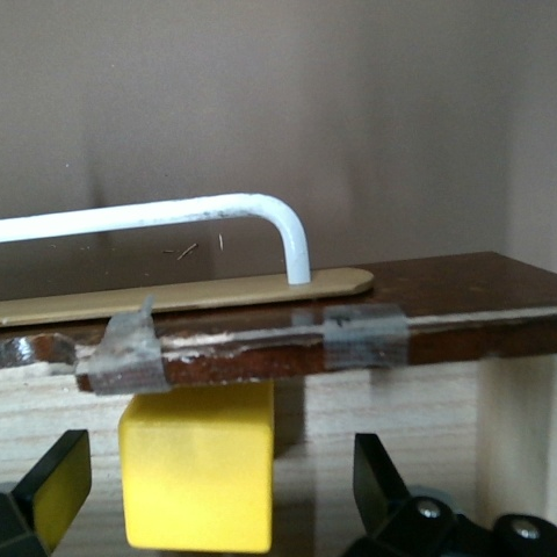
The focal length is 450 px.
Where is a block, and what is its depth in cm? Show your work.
Pixel: (195, 443)
Endpoints: (122, 468), (272, 468)
Span in the image = 272 − 122 = 150 px
Real span ≈ 4.9 cm
Distance = focal length × real span ÷ span in the image = 450 × 4.9 ÷ 150 = 14.7 cm
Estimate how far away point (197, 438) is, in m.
0.143
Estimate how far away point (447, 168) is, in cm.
28.1
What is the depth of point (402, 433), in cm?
19.1
